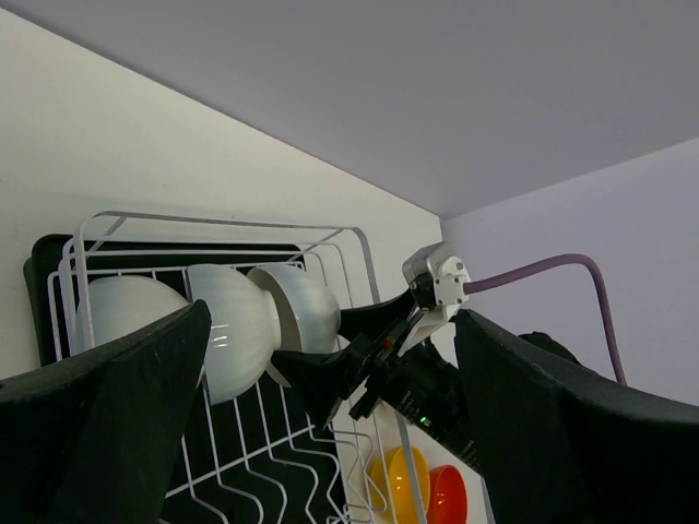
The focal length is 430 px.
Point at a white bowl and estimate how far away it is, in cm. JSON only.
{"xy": [246, 335], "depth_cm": 33.1}
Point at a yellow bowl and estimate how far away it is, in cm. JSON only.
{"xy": [397, 466], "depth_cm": 62.8}
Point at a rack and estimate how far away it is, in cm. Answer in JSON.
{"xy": [333, 459], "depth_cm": 50.5}
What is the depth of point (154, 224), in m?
0.454
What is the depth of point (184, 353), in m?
0.128
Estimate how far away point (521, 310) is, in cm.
93.7
